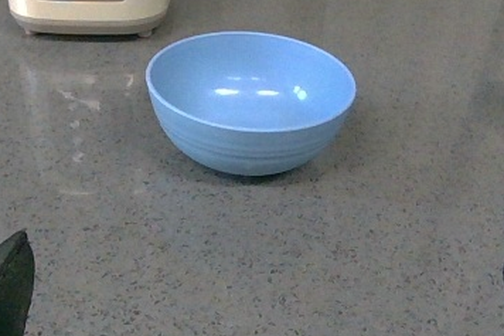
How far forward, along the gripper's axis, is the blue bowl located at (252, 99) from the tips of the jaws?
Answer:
Approximately 0.302 m.
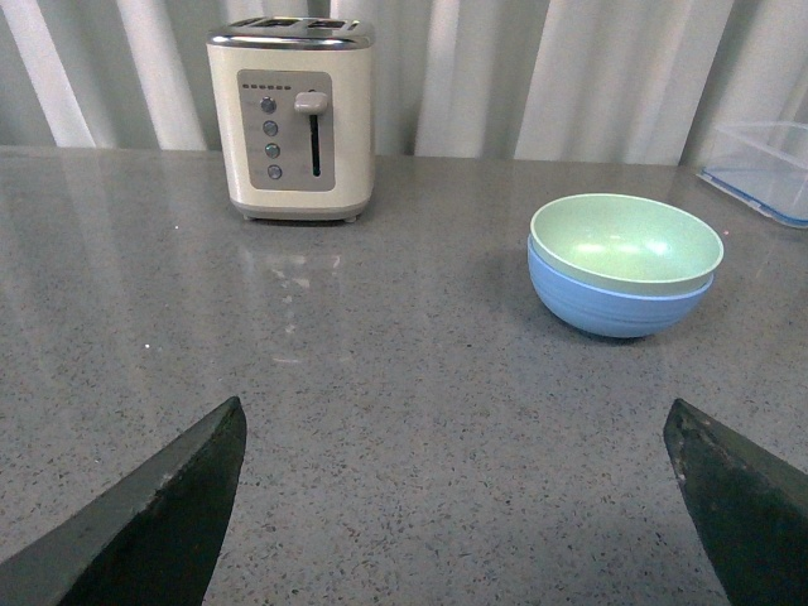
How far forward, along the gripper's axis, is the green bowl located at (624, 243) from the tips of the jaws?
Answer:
Approximately 0.317 m.
